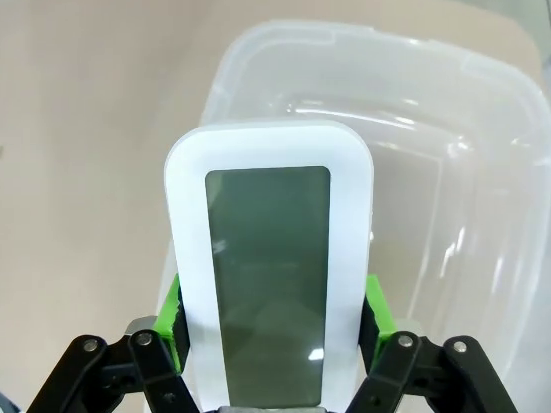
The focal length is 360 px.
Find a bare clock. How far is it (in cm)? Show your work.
Pixel: (268, 276)
Edge pixels: (178, 266), (366, 266)
Size in the image = 366 - 178 = 188 px
Actual size ≈ 6.2 cm
Distance = focal length * actual size / size in the image = 360 * 6.2 / 188 = 11.9 cm
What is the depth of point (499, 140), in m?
0.231
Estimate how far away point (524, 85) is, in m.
0.170
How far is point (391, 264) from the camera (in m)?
0.278
